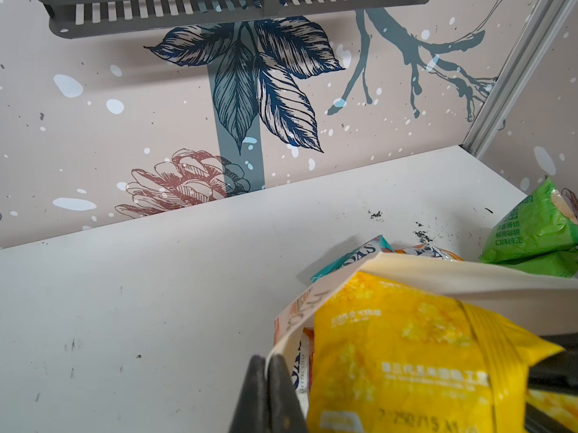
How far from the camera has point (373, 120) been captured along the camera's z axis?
61.8 centimetres

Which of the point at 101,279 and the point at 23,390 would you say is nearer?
the point at 23,390

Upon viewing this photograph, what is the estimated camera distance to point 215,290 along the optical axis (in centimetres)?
43.0

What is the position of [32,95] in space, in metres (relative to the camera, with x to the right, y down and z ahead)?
(-0.364, -0.160, 0.353)

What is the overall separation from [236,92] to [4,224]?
46.8 centimetres

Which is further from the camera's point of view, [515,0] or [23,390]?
[515,0]

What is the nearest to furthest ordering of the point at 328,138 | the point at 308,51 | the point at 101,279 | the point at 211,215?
the point at 101,279 → the point at 308,51 → the point at 211,215 → the point at 328,138

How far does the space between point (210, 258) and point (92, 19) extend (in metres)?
0.338

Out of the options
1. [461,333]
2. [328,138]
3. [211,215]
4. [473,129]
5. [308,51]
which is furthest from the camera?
[473,129]

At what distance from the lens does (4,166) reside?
39.1 cm

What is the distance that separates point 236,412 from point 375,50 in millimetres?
580

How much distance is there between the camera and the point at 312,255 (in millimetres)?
487

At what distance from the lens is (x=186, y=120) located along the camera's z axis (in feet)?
1.515

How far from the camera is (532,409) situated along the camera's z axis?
0.108 meters

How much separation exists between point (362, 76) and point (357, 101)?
0.046 meters

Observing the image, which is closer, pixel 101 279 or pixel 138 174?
pixel 101 279

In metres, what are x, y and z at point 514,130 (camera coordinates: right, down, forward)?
(0.518, -0.187, 0.678)

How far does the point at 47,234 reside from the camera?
485 mm

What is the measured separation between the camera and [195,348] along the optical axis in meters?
0.371

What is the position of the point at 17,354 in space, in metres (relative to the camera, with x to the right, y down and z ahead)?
(-0.374, 0.178, 0.346)

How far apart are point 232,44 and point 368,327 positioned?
440 millimetres

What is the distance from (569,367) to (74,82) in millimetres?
532

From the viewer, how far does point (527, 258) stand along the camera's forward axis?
0.425 meters
